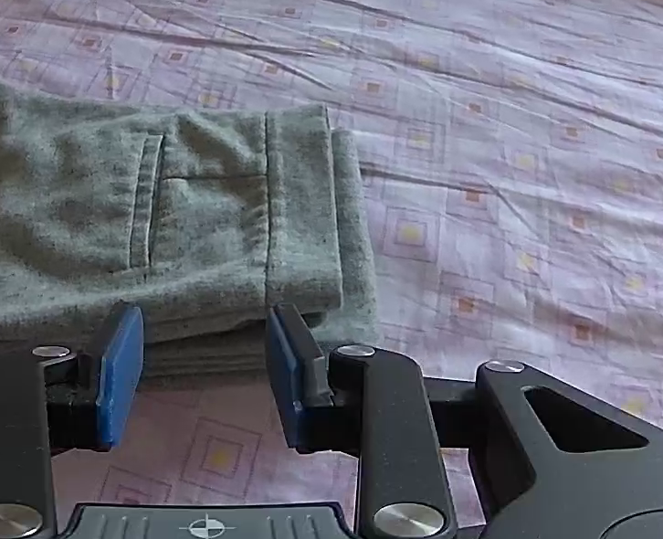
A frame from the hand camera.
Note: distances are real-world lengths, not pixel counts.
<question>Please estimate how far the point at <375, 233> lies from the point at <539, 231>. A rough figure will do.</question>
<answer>Roughly 12 cm.</answer>
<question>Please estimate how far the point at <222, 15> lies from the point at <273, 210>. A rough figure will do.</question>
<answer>Roughly 25 cm.</answer>
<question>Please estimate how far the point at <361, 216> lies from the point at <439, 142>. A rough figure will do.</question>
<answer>Roughly 11 cm.</answer>
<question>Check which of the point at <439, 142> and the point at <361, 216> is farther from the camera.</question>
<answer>Farther: the point at <439, 142></answer>
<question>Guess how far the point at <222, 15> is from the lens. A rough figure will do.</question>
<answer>Roughly 55 cm.</answer>
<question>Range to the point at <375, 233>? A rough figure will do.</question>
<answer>About 44 cm from the camera.</answer>
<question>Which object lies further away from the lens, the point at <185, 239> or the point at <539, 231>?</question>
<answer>The point at <539, 231> sits farther back.</answer>
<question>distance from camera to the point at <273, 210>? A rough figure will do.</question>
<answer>40 cm from the camera.</answer>
